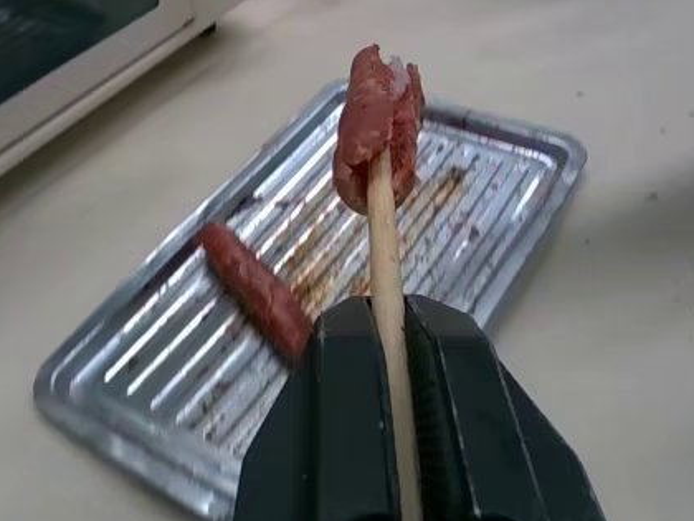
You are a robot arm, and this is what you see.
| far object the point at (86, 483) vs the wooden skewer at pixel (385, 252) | the point at (86, 483) |
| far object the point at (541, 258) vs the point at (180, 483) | the point at (541, 258) |
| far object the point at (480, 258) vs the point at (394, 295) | the point at (480, 258) |
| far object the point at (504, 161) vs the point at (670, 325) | the point at (504, 161) |
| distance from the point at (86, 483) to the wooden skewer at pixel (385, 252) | 6 inches |
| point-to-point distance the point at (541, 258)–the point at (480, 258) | 1 inch |
